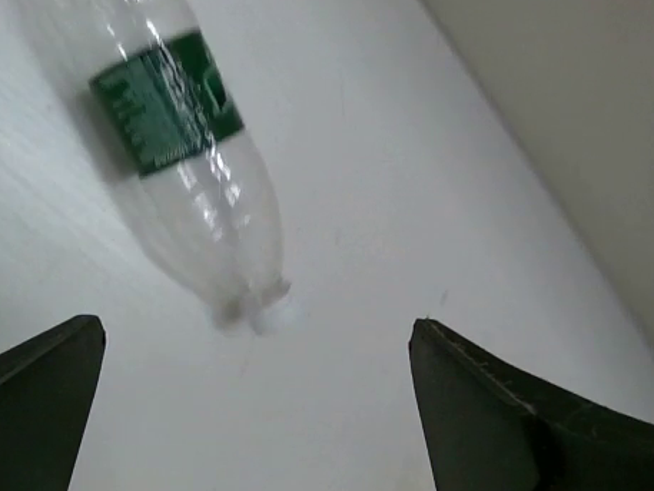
**Question:** Depth reading at the spot at pixel (627, 390)? Give it in millimeters. Digits only.
**Answer:** 669

**Question:** Of the spot at pixel (412, 295) and the spot at pixel (316, 195), which lies nearer to the camera?
**Answer:** spot at pixel (316, 195)

**Question:** The spot at pixel (494, 437) closer than the spot at pixel (9, 256)?
**Answer:** yes

**Question:** What's the spatial distance between the spot at pixel (412, 295) and the spot at pixel (316, 195)? Give it in millimeters. Digits only.
**Answer:** 119

**Question:** Camera distance of the spot at pixel (110, 208)? Give it in millimeters. Digits only.
**Answer:** 298

**Question:** Estimate the distance that separates the spot at pixel (9, 256) and the spot at pixel (110, 208). Give it in millimeters. Digits only.
**Answer:** 58

